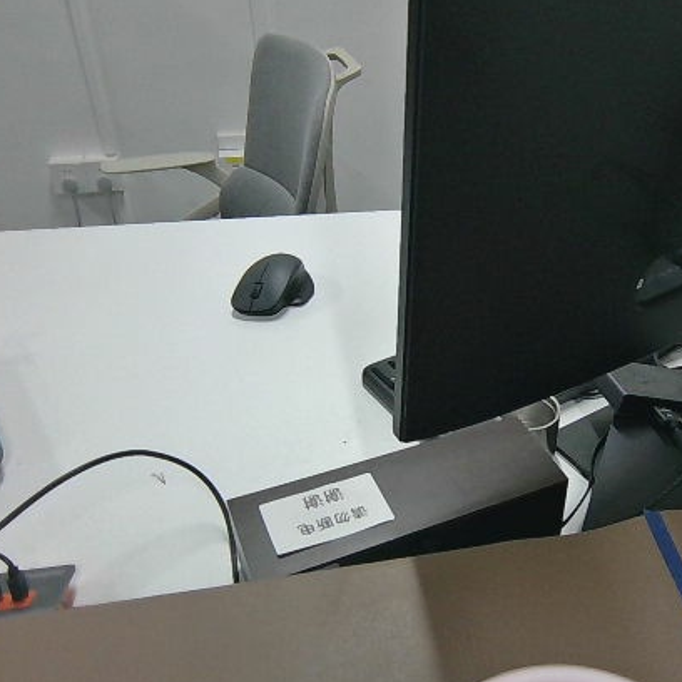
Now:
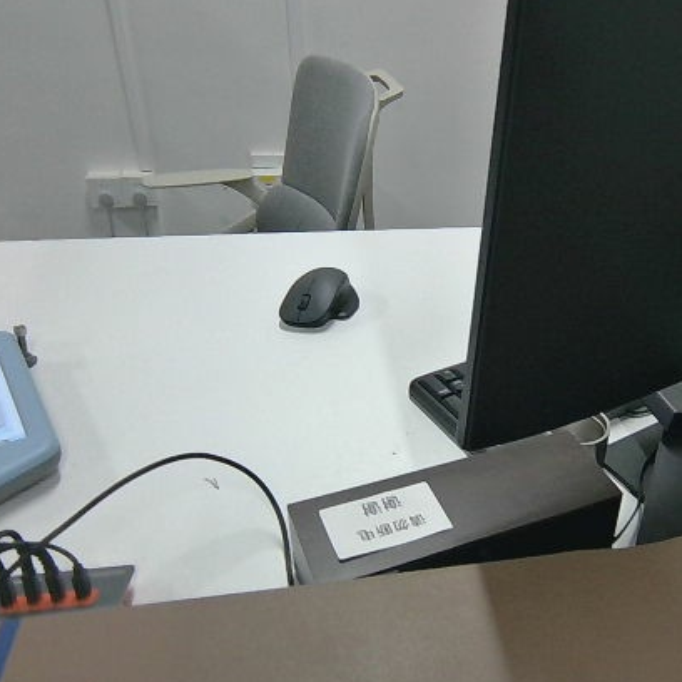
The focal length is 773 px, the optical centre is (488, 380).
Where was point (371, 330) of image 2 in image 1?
[326, 316]
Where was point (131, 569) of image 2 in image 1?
[71, 568]
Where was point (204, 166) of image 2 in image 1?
[169, 148]
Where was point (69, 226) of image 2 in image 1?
[33, 213]
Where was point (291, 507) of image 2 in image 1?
[231, 502]
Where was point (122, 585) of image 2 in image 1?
[61, 586]
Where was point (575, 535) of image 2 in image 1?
[522, 522]
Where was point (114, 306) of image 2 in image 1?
[63, 298]
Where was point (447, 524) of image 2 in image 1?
[388, 515]
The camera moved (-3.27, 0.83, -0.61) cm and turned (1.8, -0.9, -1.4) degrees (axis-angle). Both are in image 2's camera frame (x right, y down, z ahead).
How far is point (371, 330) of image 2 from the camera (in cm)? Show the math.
Same point in image 1: (326, 316)
Lens distortion: small
Without the rotation = (326, 316) rotated by (-1.8, 0.9, 1.4) degrees = (340, 337)
Shift in x = 340 - 371 = -31 px
Pixels from centre = 340 - 488 = -148 px
Depth = (focal length · move right - pixels from centre · move ahead) / shift = (773 · (-3.27) - (-148) · (-0.61)) / (-31) = (-2527.71 - 90.28) / (-31) = -2617.99 / (-31) = 84.5 cm
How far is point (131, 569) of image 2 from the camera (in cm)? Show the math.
Same point in image 1: (71, 568)
Lens distortion: small
Without the rotation = (71, 568) rotated by (-1.8, 0.9, 1.4) degrees = (79, 582)
Shift in x = 79 - 131 = -52 px
Pixels from centre = 79 - 488 = -409 px
Depth = (focal length · move right - pixels from centre · move ahead) / shift = (773 · (-3.27) - (-409) · (-0.61)) / (-52) = (-2527.71 - 249.49) / (-52) = -2777.2 / (-52) = 53.4 cm
